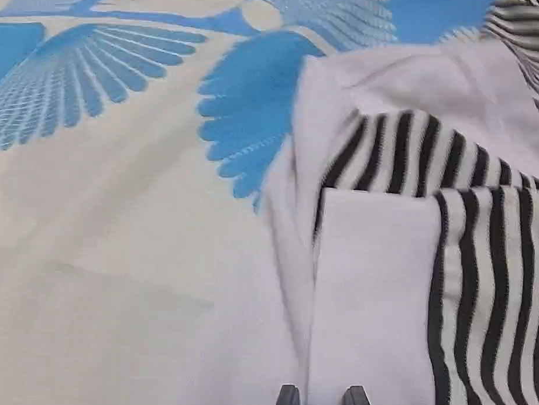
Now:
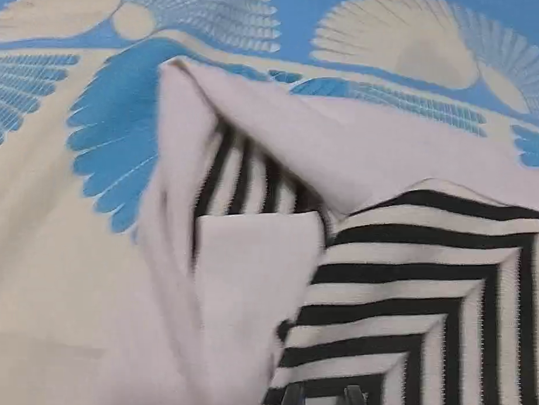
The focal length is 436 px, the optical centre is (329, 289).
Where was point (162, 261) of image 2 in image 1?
[285, 227]
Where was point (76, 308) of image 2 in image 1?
[190, 258]
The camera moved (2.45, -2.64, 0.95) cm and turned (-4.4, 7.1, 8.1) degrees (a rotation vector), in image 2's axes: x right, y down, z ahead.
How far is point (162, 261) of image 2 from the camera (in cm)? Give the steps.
In image 1: (285, 227)
Lens distortion: too large to triangulate
Depth ≈ 18.5 cm
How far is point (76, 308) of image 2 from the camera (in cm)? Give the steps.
In image 1: (190, 258)
Lens distortion: too large to triangulate
Depth ≈ 17.3 cm
